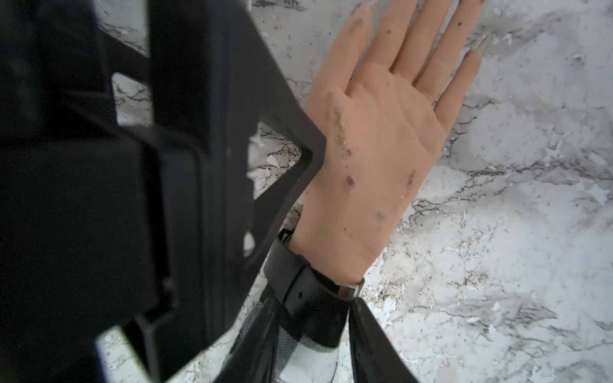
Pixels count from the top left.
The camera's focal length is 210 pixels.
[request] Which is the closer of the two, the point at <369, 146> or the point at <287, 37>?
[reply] The point at <369, 146>.
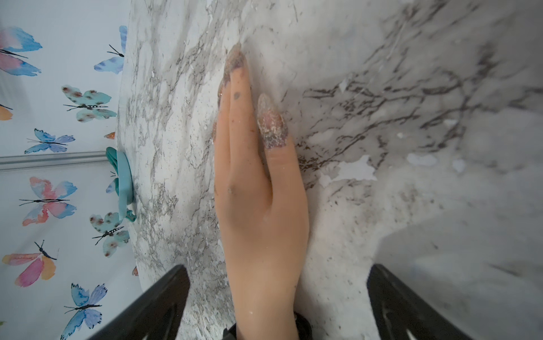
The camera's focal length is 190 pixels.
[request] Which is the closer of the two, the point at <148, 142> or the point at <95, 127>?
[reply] The point at <148, 142>.
